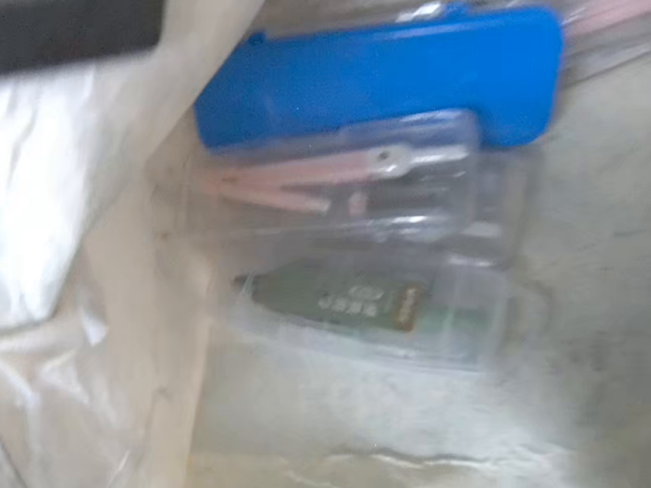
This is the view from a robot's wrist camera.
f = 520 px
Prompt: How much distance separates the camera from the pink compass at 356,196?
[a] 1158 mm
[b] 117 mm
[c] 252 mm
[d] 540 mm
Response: [c]

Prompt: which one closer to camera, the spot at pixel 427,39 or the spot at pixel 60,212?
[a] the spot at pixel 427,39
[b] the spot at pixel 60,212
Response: [b]

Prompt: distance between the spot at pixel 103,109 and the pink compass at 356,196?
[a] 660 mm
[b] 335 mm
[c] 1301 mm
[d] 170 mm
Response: [d]

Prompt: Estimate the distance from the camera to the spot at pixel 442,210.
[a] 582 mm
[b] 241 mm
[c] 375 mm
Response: [b]

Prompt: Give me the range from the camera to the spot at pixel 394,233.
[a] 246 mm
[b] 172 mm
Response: [a]

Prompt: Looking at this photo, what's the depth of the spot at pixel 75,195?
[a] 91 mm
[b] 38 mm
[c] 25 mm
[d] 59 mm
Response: [a]

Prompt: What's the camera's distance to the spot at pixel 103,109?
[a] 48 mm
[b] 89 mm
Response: [b]

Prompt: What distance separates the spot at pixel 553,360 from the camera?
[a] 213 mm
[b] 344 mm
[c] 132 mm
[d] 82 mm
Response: [a]

